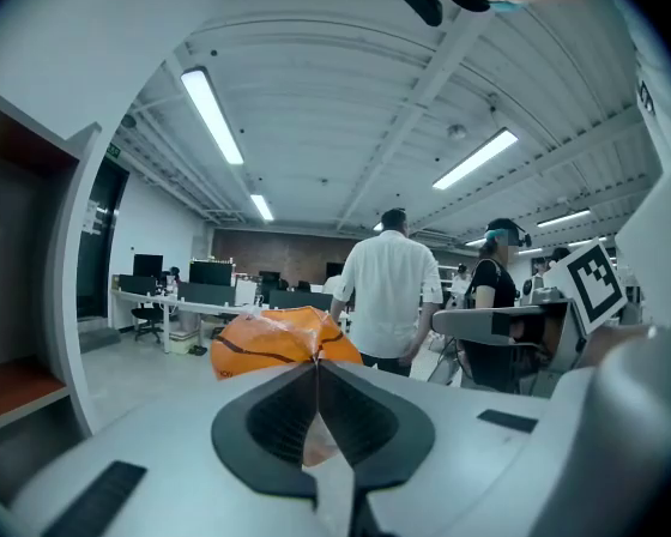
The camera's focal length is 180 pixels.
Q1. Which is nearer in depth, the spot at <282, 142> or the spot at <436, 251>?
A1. the spot at <282, 142>

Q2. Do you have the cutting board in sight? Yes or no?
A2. no

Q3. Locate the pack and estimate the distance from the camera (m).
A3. <282, 338>, 0.11 m

